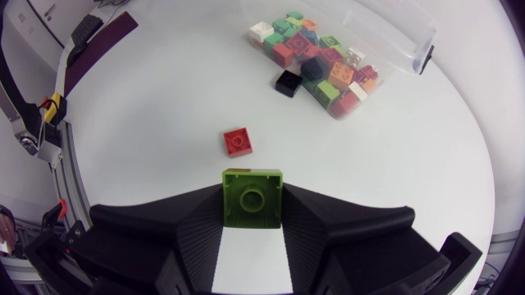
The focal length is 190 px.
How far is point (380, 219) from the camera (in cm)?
3.9
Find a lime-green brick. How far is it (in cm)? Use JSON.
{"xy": [326, 93], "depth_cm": 24.4}
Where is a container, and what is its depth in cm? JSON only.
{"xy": [341, 42], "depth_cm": 15.5}
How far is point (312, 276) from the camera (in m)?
0.045
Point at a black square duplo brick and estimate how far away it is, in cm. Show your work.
Location: (289, 81)
Edge pixels: (279, 78), (298, 88)
Size in the image = sqrt((298 - 279)^2 + (88 - 78)^2) = 21 px
Physical size: about 3.3 cm
Depth = focal length * physical size / size in the image = 190 * 3.3 / 21 = 29.9 cm
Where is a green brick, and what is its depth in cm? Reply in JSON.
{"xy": [252, 185], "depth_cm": 9.7}
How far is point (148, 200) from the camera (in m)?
0.240
